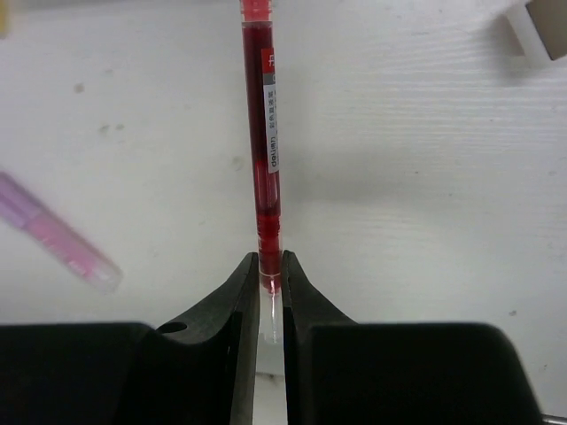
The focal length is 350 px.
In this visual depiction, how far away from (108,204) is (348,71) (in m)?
0.176

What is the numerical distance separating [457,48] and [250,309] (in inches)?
5.86

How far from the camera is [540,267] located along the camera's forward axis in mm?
184

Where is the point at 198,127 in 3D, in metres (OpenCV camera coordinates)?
(-0.049, -0.050, 0.200)

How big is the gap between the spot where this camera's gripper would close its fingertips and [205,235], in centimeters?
9.0

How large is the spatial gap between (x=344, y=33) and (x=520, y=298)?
171mm

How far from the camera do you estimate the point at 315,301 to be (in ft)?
0.297

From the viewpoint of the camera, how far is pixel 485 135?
6.57 inches

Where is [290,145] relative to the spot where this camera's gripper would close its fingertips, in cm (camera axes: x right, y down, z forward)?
(0.8, -5.7, 4.2)

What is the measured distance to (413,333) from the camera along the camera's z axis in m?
0.033

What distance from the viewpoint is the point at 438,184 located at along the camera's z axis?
0.181 meters

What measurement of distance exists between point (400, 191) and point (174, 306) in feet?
0.581

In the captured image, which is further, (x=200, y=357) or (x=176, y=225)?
(x=176, y=225)

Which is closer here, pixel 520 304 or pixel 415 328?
pixel 415 328

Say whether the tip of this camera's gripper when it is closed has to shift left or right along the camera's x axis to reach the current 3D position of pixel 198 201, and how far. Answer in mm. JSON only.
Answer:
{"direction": "left", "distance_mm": 49}

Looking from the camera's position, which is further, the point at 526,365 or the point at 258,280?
the point at 526,365

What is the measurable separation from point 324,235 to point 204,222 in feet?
0.252

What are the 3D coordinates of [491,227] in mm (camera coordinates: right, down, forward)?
(108, 6, 182)

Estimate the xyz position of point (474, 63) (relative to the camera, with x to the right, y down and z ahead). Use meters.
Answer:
(0.086, -0.069, 0.157)

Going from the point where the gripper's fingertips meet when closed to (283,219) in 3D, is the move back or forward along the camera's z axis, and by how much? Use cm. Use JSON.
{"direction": "forward", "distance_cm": 6.0}

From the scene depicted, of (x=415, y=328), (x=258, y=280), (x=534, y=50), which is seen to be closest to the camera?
(x=415, y=328)

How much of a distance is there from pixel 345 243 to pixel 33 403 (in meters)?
0.185

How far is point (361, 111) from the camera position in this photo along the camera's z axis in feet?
0.578

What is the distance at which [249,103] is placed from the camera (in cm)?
11.6

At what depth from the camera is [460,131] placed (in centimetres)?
16.9

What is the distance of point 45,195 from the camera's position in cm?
24.5

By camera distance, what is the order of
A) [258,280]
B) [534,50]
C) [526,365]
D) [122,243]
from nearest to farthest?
[258,280] → [534,50] → [526,365] → [122,243]
